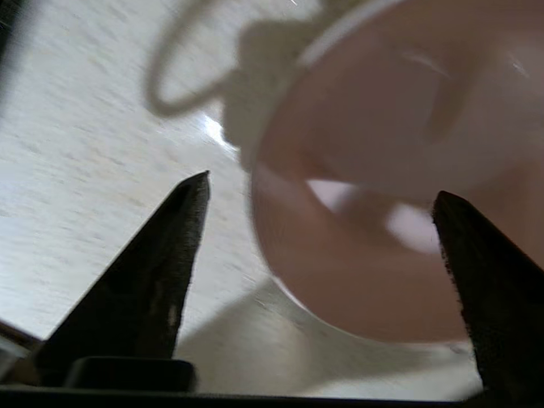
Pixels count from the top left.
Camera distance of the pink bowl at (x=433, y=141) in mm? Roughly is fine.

The depth is 148 mm.

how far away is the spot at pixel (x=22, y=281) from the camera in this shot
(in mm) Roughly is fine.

About 202 mm from the camera.

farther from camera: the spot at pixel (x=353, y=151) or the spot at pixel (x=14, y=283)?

The spot at pixel (x=14, y=283) lies farther out.

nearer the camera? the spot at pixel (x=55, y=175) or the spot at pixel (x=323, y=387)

The spot at pixel (x=55, y=175), by the look of it.

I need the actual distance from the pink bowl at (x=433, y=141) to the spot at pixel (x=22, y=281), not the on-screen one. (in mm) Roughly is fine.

218 mm

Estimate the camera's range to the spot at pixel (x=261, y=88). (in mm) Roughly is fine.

145 mm or so.

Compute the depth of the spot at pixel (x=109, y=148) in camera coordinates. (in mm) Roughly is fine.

Its depth is about 161 mm.

